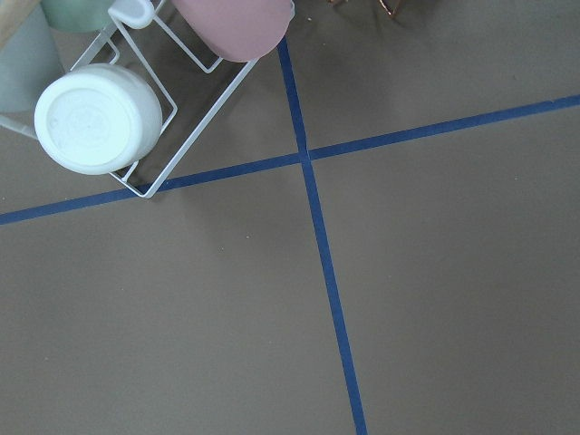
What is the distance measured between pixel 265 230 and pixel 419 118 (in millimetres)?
176

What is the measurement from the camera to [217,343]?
389 mm

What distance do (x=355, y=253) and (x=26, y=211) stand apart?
312 mm

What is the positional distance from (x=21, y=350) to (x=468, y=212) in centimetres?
43.6

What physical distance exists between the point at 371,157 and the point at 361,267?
0.10 metres

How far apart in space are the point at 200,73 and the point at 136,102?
6.44 inches

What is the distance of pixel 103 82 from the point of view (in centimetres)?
23.4

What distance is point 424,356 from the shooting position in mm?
383

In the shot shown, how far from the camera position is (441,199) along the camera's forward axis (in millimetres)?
387

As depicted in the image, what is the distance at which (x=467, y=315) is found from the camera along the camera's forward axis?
38.3cm

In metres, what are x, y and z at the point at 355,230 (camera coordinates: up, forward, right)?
(-0.010, 0.388, 0.060)

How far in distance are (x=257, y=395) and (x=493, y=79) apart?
36.3 centimetres

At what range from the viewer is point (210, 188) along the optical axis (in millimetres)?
393

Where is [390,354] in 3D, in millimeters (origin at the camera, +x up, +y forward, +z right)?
(-123, 384, 91)

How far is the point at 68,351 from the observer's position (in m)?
0.39

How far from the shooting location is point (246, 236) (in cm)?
39.1

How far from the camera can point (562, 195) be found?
38.3 centimetres

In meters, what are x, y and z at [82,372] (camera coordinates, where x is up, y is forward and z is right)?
(-0.143, 0.392, -0.194)
